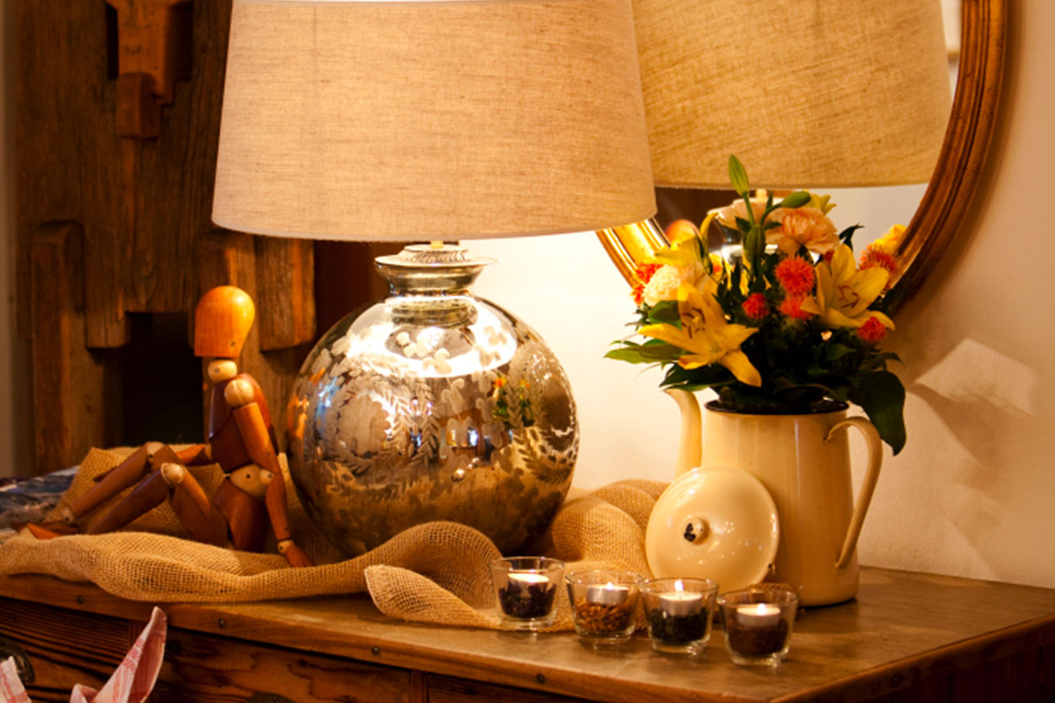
The cream teapot is roughly 0.25 meters across.
The span of the flower bouquet from edge to edge is 0.27 meters.
Measured from the camera, the wooden mannequin figure is 2.39 meters away.
